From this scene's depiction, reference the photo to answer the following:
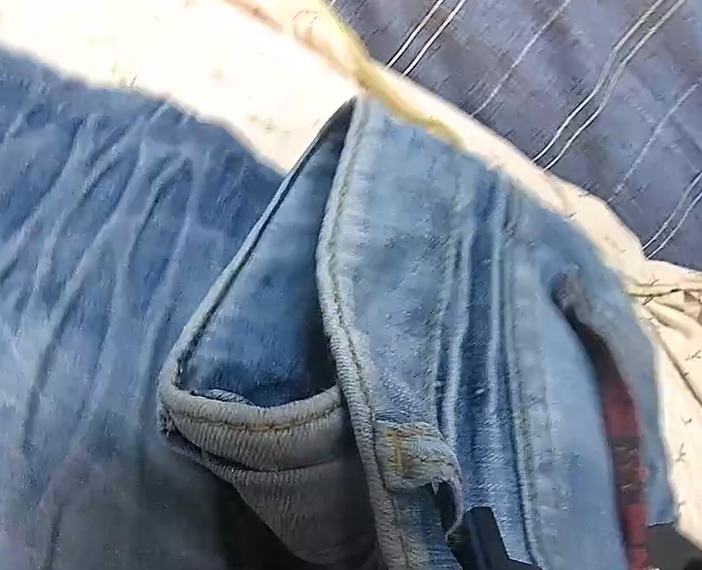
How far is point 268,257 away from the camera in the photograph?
0.131m

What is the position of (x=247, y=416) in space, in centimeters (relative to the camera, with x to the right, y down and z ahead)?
(-2.0, 2.5, 9.6)

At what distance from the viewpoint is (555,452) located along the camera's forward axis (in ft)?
0.417

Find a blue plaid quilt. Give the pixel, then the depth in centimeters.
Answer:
(564, 6), 38.0 centimeters

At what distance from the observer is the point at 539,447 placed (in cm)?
12.5

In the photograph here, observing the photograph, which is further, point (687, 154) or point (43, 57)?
point (687, 154)

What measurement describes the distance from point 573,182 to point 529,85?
99 millimetres

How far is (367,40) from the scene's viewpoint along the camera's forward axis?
1.273 ft

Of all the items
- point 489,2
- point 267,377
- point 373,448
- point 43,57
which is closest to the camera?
point 373,448

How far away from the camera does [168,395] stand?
0.099 m

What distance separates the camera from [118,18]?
0.962 ft

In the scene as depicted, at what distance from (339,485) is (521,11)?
42.3 cm

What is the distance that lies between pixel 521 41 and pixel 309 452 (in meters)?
0.412

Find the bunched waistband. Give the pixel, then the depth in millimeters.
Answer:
(398, 456), 89 millimeters

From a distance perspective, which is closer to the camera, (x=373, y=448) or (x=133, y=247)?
(x=373, y=448)

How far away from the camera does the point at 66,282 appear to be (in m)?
0.144

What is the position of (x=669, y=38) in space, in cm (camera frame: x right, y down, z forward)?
(28.6, -25.2, 38.6)

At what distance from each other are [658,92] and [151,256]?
18.06 inches

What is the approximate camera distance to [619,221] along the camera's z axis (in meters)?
0.454
